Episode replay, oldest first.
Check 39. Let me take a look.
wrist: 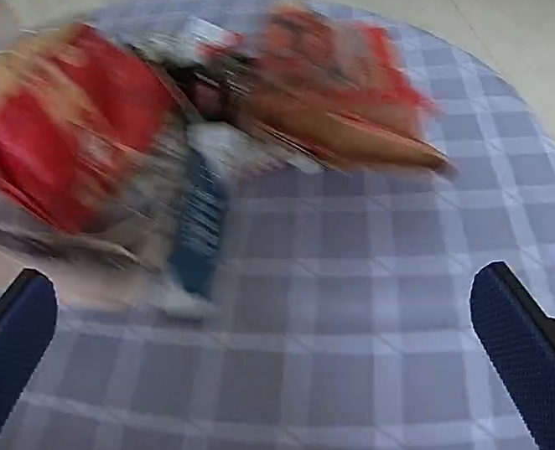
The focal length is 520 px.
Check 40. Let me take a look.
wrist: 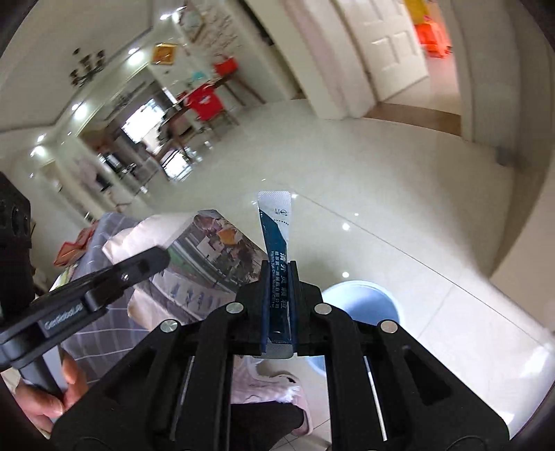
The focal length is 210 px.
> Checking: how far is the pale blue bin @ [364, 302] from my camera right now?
Approximately 564 millimeters.
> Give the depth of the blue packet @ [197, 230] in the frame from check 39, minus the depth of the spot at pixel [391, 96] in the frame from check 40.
-1184 millimeters.
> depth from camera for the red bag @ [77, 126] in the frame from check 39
Approximately 215 millimeters.
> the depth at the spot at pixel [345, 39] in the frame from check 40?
Approximately 1059 millimeters.
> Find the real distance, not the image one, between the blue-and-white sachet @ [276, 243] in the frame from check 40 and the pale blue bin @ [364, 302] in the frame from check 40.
Approximately 574 millimeters.
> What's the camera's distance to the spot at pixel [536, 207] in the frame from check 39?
Approximately 204 millimeters.
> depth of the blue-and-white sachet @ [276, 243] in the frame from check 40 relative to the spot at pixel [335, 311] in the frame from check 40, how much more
Approximately 45 millimeters.
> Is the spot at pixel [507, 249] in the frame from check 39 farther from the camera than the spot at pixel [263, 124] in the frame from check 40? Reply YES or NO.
NO.
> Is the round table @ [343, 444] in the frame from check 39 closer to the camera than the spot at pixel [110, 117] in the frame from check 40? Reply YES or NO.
YES.
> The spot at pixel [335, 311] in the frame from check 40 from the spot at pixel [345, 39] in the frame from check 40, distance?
Approximately 1649 millimeters.
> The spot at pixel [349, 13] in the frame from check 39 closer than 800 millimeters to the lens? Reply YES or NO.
YES.
